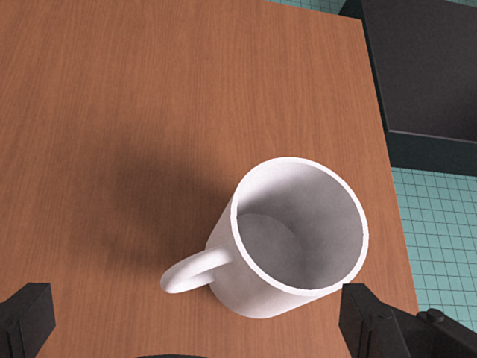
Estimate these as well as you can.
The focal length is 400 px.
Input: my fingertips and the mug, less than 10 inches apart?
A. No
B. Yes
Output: B. Yes
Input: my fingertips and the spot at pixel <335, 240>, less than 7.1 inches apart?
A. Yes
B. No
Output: A. Yes
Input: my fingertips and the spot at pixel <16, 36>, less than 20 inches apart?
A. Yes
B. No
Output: A. Yes
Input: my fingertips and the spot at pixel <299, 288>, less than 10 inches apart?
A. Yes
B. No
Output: A. Yes
